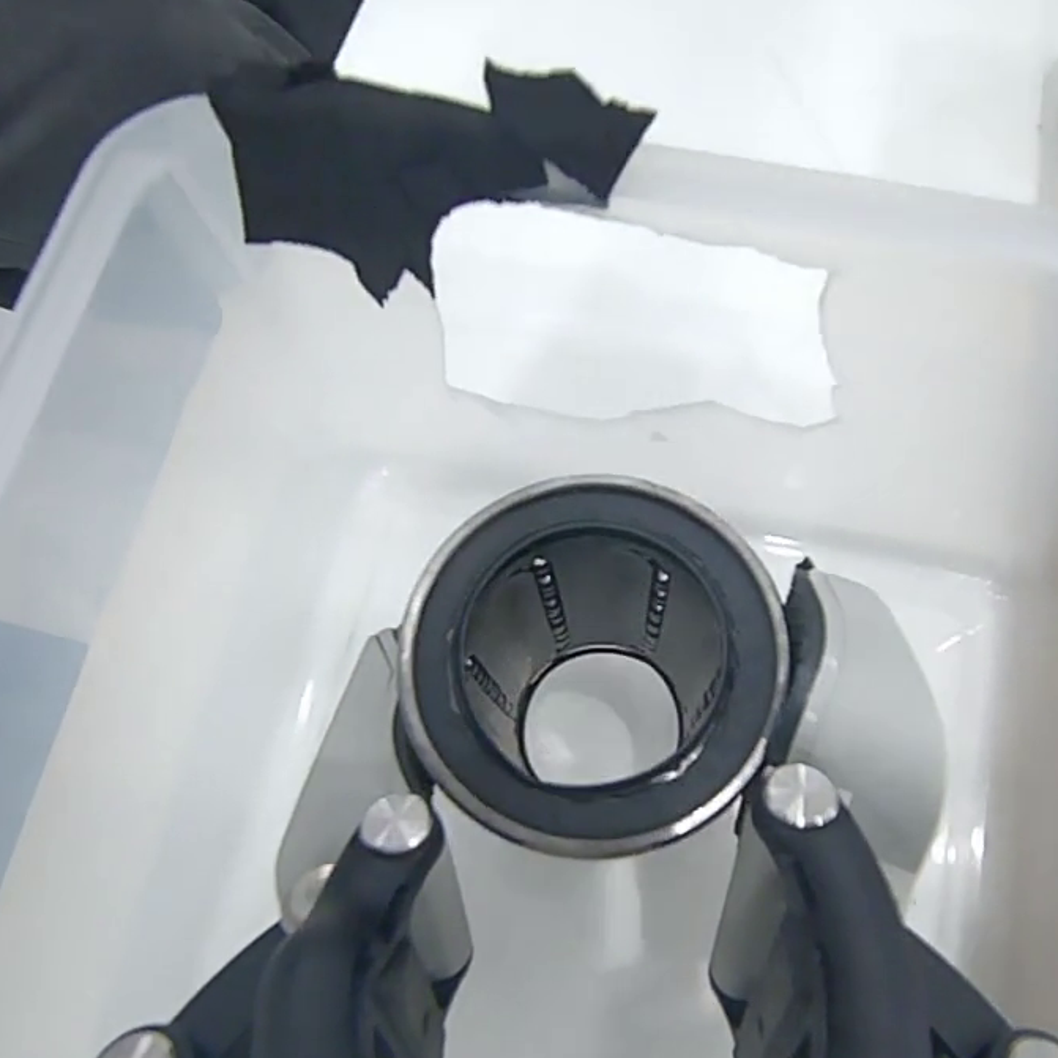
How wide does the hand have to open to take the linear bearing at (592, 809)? 5.4 centimetres
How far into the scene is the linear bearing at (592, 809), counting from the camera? 9.9 centimetres
